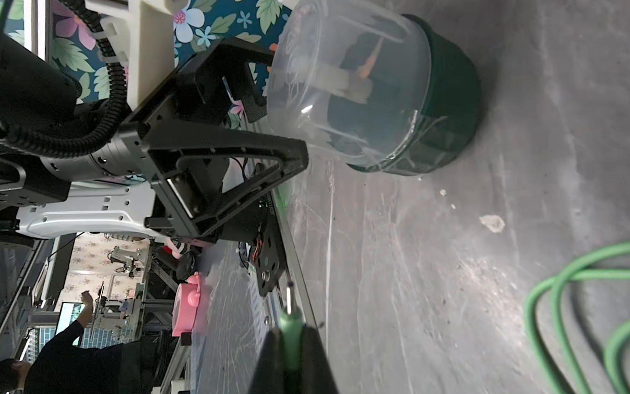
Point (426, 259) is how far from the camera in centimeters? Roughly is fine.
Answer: 22
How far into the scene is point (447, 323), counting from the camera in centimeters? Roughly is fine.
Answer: 20
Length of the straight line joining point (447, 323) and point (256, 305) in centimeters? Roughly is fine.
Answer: 31
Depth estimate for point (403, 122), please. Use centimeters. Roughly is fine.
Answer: 17
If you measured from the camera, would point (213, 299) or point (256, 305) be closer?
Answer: point (256, 305)
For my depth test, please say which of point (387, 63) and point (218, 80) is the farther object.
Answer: point (218, 80)
